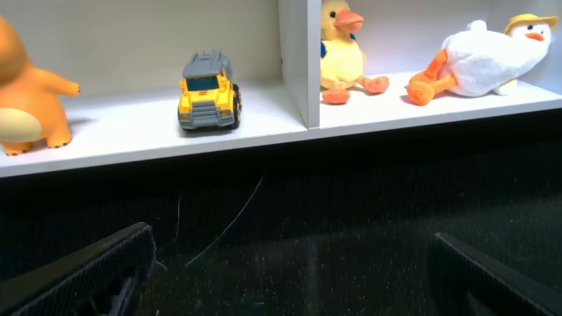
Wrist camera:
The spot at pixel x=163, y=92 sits 43.4 cm from the camera.
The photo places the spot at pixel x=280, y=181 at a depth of 38.2 cm.
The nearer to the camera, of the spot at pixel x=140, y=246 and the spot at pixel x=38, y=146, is the spot at pixel x=140, y=246.
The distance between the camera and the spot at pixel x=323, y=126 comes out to 30.3 cm.
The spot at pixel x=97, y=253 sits 7.7 cm from the camera.
